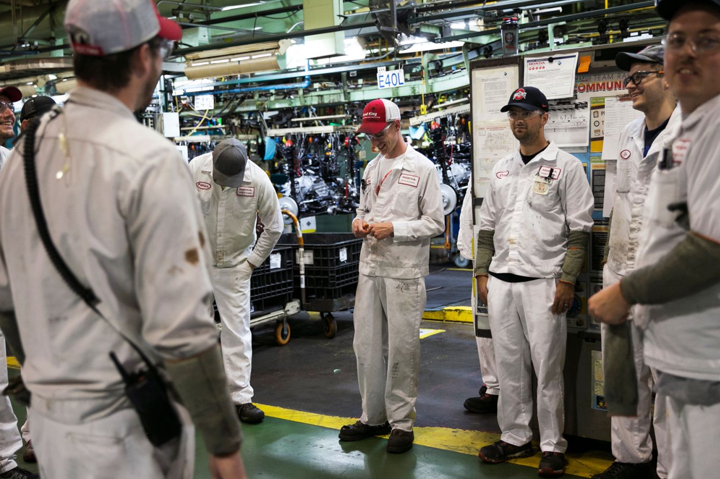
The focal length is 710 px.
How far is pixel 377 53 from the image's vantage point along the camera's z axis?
11214 millimetres

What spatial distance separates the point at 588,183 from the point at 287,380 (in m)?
3.19

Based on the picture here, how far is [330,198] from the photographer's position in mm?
13434

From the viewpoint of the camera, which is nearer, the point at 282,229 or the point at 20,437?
the point at 20,437

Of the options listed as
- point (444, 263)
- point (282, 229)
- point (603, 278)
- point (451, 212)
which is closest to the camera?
point (603, 278)

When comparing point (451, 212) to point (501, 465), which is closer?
point (501, 465)

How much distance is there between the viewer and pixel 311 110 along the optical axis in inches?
568

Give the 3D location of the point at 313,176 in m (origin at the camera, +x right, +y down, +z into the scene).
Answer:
(-0.89, -1.21, 13.60)

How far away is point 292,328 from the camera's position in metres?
8.08

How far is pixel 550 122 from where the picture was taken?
14.0 feet

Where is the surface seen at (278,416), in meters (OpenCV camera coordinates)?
(-0.59, 1.28, 5.09)

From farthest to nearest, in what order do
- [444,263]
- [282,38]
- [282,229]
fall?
[444,263]
[282,38]
[282,229]

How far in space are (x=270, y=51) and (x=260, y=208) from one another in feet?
8.37

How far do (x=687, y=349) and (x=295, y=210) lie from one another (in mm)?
9453

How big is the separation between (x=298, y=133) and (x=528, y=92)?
922 centimetres

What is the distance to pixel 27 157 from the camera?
163 cm

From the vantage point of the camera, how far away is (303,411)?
522 centimetres

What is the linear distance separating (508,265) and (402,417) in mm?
1189

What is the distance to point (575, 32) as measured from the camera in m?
8.84

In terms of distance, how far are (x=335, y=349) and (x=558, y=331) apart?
3407mm

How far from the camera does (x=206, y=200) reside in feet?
16.5

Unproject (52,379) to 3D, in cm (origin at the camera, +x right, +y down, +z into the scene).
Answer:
(-70, 32, 161)
